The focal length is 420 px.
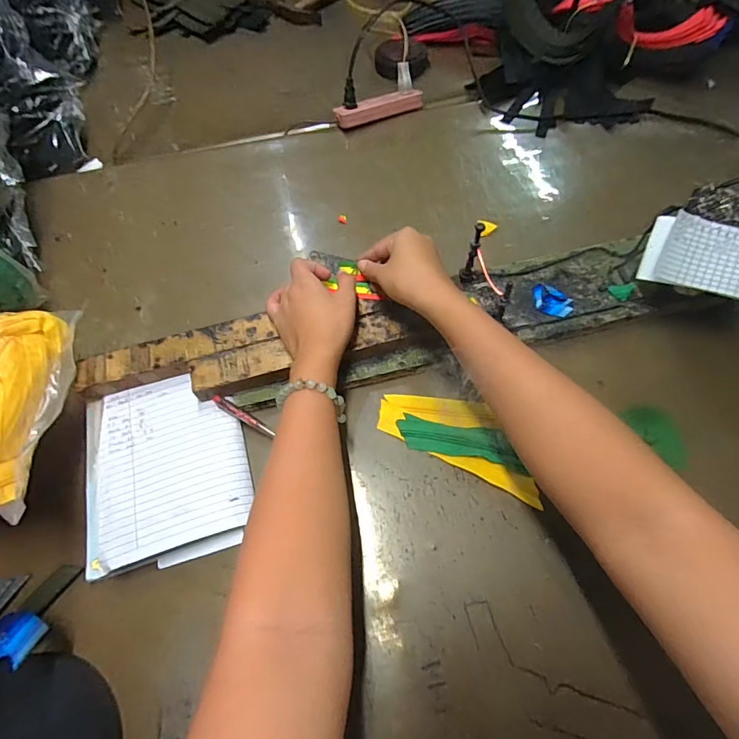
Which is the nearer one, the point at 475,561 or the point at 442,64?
the point at 475,561

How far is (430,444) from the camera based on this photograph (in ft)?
1.371

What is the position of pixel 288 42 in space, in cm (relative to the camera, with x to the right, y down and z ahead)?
(-16.3, -65.9, 85.3)

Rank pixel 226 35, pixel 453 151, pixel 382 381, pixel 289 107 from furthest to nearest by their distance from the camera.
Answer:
pixel 226 35, pixel 289 107, pixel 453 151, pixel 382 381

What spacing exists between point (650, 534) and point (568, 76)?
0.728 m

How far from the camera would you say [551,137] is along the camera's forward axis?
0.659m

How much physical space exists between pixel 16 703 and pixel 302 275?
0.410 m

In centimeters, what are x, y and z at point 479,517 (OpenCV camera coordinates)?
(10.1, 13.6, 38.8)

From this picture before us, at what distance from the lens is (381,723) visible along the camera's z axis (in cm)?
31.8

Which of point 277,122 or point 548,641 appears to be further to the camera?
point 277,122

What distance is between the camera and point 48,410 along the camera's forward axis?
359 millimetres

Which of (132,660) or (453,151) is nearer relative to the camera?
(132,660)

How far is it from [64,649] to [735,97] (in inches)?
44.89

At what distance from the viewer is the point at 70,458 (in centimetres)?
41.8

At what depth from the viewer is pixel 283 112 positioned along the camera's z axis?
71.9cm

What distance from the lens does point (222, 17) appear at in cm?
87.2

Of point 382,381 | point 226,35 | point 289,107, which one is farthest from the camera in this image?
point 226,35

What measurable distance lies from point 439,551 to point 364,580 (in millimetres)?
69

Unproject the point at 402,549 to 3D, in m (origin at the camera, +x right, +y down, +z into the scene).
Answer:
(0.029, 0.160, 0.376)

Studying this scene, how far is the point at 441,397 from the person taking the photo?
0.440m

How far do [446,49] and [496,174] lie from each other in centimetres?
37.0

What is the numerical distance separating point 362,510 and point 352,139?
1.907 feet

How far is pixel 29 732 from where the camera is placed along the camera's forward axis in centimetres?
31.4
